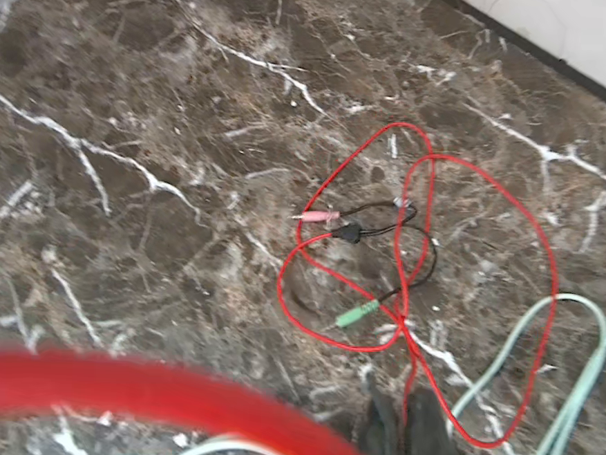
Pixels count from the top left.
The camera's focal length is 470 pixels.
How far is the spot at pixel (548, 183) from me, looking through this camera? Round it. 42 cm.
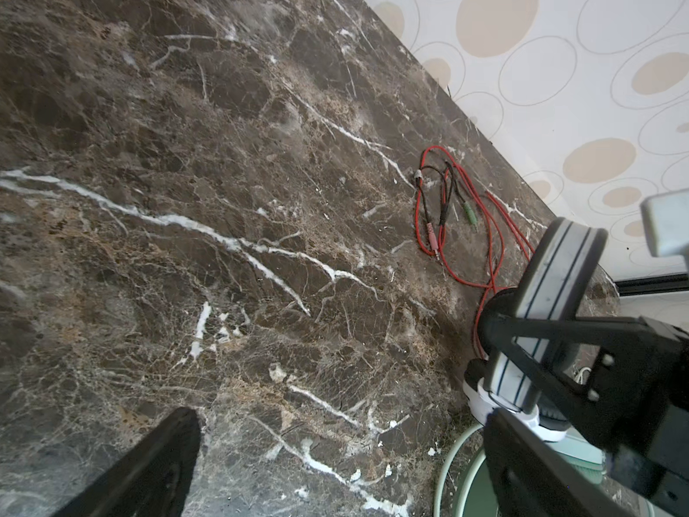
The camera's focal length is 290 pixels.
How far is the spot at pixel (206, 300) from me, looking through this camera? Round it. 23 cm.
